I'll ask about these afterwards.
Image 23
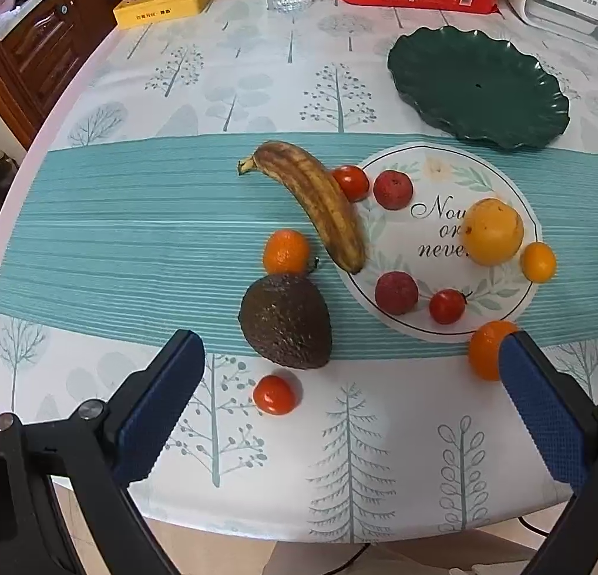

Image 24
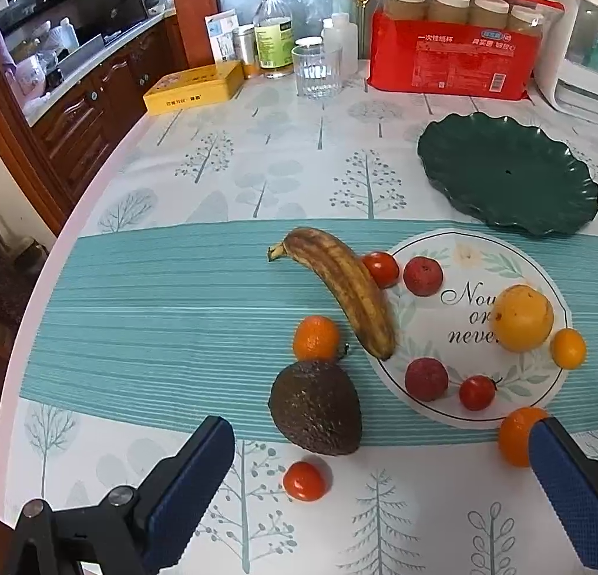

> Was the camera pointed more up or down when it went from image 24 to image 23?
down
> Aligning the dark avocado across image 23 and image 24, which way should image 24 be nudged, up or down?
up
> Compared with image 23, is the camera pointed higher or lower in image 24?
higher
